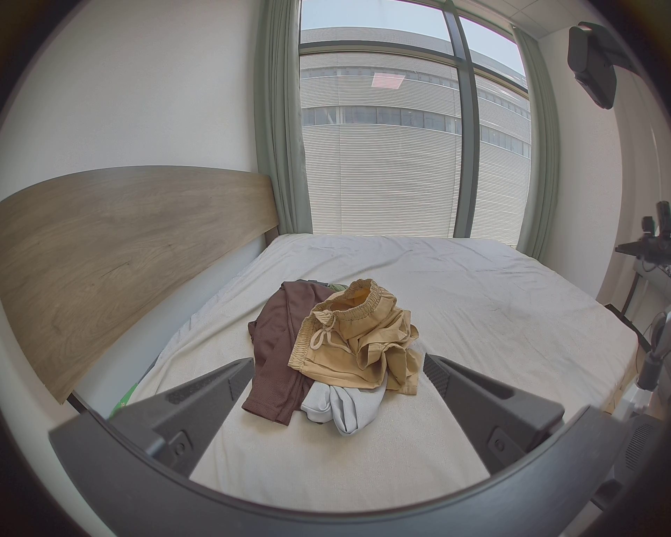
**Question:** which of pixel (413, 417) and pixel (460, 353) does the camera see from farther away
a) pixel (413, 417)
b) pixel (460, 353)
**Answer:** b)

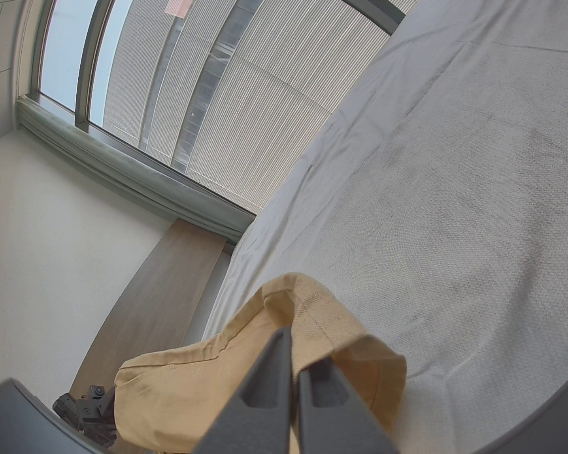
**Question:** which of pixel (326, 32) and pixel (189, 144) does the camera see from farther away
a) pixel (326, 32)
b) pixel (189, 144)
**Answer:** b)

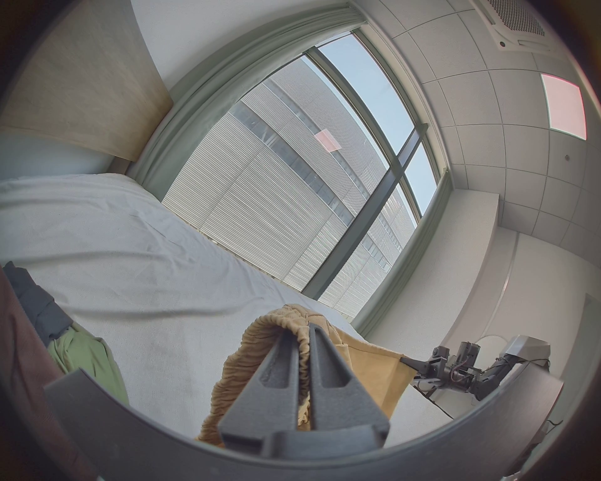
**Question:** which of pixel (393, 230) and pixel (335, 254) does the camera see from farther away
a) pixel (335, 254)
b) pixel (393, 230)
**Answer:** b)

